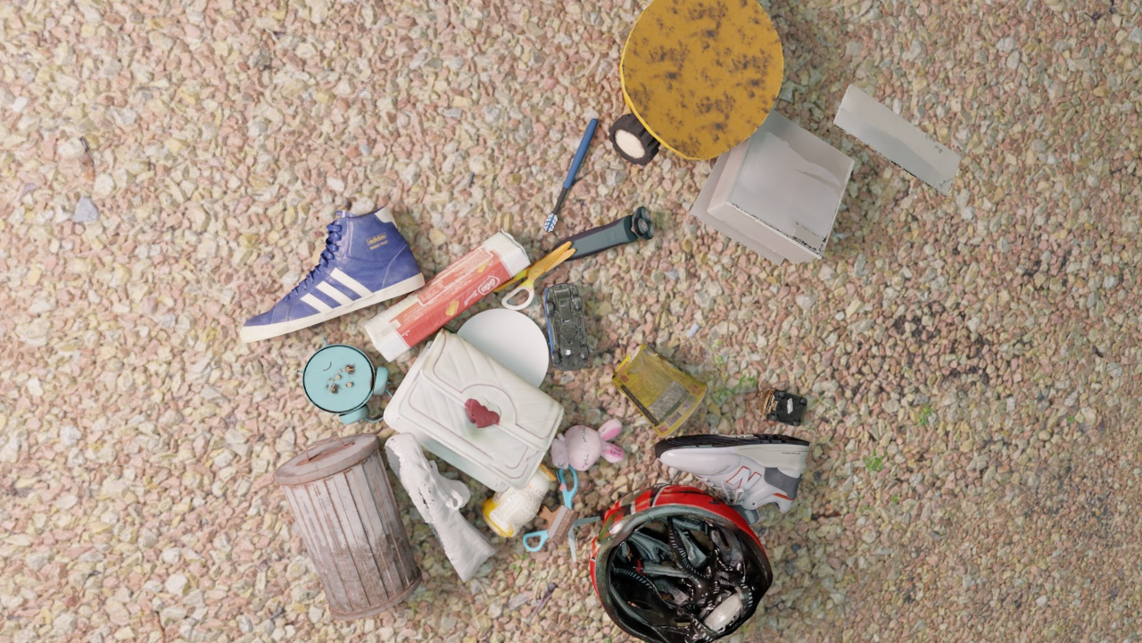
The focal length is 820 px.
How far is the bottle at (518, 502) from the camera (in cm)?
110.7
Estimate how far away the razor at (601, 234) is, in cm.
111.5
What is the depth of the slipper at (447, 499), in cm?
104.6
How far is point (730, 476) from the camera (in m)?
1.121
